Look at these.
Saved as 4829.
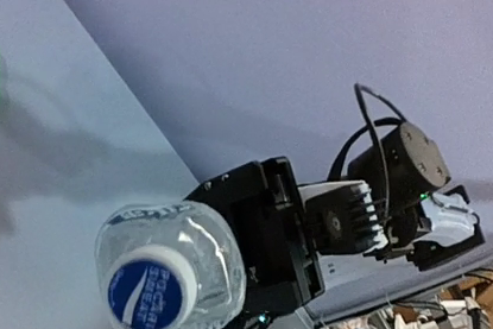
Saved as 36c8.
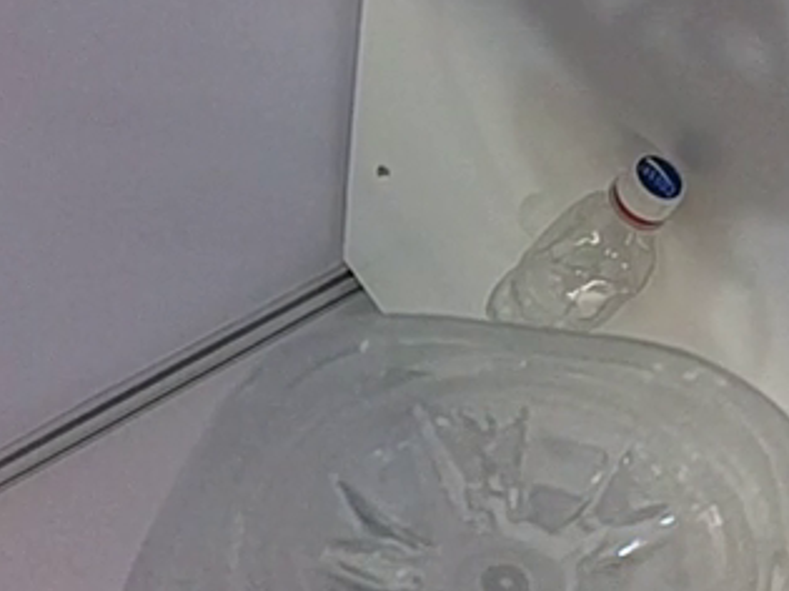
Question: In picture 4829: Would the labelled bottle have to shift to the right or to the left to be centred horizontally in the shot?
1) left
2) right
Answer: 2)

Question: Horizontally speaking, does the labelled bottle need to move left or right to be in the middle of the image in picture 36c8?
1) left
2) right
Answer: 1)

